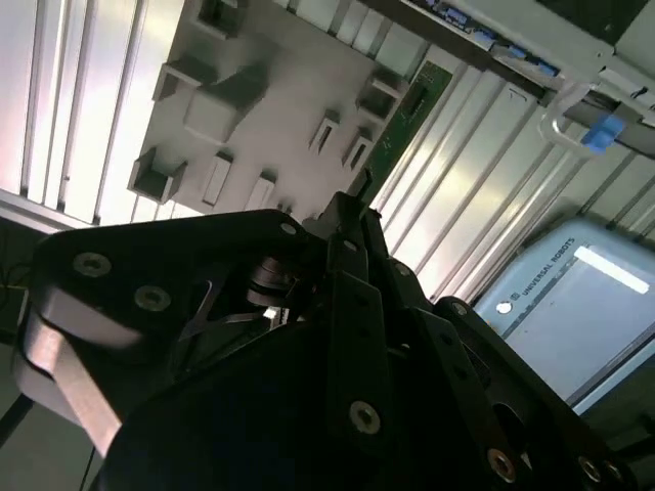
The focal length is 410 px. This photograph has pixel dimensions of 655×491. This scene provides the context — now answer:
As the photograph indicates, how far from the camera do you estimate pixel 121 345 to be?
69 millimetres

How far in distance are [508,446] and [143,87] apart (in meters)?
0.415

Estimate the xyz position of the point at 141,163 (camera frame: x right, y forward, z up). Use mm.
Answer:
(-175, 383, 75)

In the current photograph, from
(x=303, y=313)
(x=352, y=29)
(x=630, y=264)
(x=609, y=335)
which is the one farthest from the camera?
(x=609, y=335)

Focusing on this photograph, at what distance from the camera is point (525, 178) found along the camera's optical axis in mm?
416

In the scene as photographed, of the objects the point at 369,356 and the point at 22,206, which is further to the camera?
the point at 22,206

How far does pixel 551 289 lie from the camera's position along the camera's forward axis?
0.446 meters

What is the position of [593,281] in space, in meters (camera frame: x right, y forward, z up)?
(0.293, 0.440, -0.043)

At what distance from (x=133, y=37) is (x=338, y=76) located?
187mm

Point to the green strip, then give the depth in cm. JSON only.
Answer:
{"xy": [401, 129], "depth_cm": 16.1}

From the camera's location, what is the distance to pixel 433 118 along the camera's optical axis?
1.276 feet

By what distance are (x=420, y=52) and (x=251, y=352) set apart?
356 mm

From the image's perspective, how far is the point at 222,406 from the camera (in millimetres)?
64

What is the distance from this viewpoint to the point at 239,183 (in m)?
0.419

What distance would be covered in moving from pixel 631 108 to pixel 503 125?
6.71 inches

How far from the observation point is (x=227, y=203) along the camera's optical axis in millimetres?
429

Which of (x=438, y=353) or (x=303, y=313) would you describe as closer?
(x=438, y=353)

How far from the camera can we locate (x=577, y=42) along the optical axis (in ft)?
0.666
